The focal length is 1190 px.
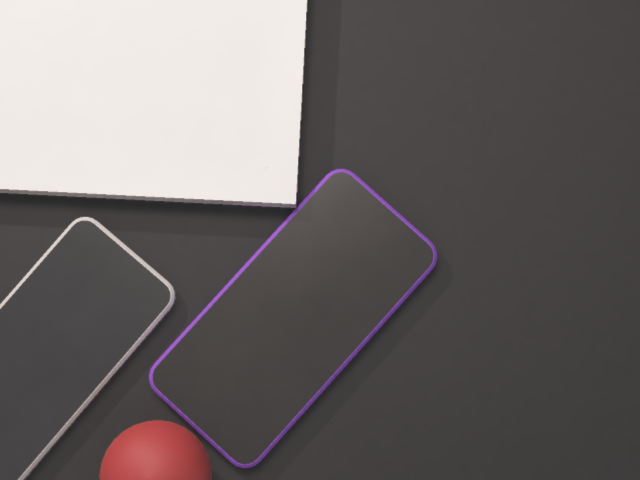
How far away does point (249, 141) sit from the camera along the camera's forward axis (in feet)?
2.141

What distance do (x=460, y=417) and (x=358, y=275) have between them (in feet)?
0.308

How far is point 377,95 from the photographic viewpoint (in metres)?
0.658

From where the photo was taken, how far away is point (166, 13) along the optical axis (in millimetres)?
661

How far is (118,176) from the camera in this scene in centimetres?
65.1

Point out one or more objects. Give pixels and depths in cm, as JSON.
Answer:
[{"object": "phone", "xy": [292, 318], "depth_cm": 63.6}]

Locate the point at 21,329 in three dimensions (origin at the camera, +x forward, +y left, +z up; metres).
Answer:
(0.636, 0.160, -0.048)

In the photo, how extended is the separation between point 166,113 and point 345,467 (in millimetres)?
216

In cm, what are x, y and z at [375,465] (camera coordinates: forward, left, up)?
(63.5, -3.0, -12.0)

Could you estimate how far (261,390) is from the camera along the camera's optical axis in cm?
63.2

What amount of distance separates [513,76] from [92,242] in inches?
9.77

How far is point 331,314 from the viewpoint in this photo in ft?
2.088

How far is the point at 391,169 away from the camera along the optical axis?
2.144ft

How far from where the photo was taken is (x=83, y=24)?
660 millimetres

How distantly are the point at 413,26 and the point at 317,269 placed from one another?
147 mm
